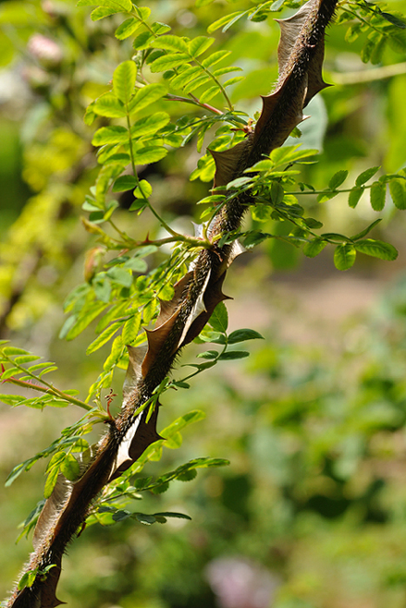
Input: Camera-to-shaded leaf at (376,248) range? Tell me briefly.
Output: The depth is 24.8 centimeters.
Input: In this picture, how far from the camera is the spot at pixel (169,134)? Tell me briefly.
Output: 24.4 centimeters, roughly.
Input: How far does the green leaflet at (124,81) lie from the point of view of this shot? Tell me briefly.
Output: Around 22.0 centimeters.
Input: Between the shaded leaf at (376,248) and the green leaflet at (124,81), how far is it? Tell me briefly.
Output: Best guess: 9.1 centimeters.
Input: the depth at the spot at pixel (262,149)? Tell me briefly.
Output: Looks like 23.1 centimeters.
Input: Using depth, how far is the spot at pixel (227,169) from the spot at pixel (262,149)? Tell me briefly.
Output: Looks like 1.3 centimeters.
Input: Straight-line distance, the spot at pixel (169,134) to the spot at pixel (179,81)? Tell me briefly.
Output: Looks like 2.2 centimeters.
